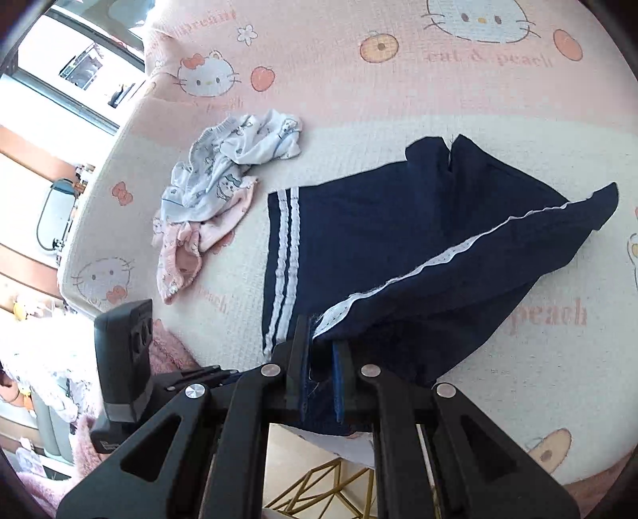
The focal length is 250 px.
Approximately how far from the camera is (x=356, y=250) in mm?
259

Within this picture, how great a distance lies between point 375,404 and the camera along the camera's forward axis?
65 mm

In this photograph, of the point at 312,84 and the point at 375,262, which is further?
the point at 312,84

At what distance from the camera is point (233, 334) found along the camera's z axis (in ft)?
1.051

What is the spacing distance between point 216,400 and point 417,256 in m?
0.209

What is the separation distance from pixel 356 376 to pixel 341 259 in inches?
7.67

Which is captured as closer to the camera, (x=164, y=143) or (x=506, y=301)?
(x=506, y=301)

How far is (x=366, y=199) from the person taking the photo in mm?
270

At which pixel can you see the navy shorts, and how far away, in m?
(398, 248), 0.236 m

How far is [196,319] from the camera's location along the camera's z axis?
0.375 metres

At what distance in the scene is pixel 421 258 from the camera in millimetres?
220

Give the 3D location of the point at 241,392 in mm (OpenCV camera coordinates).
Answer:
(-23, 38, 64)

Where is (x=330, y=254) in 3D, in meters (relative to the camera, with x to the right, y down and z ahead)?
(0.014, -0.010, 0.274)

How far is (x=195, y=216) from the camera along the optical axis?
0.394 metres

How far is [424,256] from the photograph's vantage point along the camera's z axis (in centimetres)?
21.9

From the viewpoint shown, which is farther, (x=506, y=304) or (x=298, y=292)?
(x=298, y=292)

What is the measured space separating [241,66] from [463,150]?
540mm

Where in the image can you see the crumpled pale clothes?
(223, 168)

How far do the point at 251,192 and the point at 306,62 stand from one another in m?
0.329
